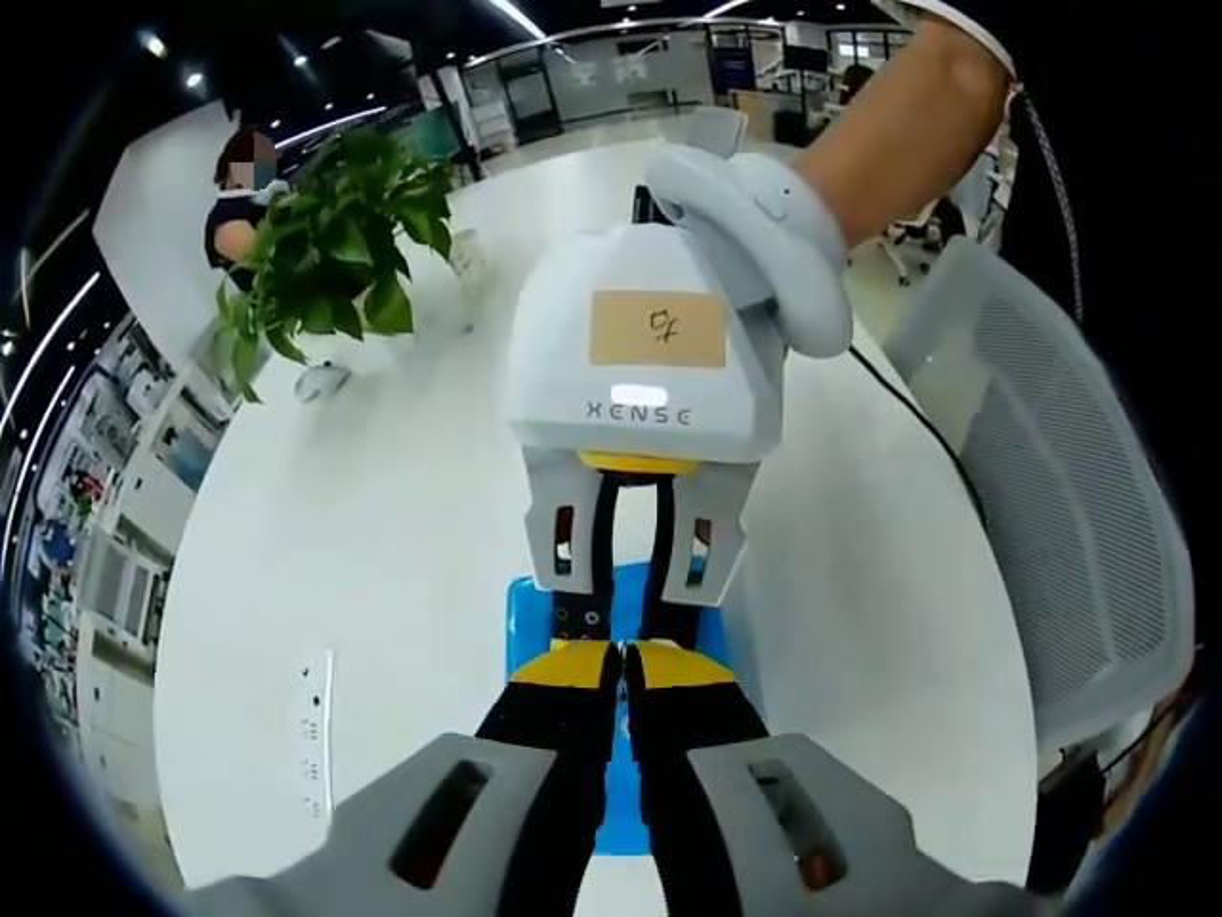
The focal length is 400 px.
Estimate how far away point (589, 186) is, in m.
0.84
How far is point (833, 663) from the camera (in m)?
0.21
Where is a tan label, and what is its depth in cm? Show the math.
Location: (638, 329)
Endpoints: (593, 326), (724, 331)
Size in the image = sqrt((724 - 593)^2 + (331 - 326)^2) = 131 px
Physical size: about 2.6 cm
Distance = focal length * physical size / size in the image = 400 * 2.6 / 131 = 7.9 cm
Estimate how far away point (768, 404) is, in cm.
8.0
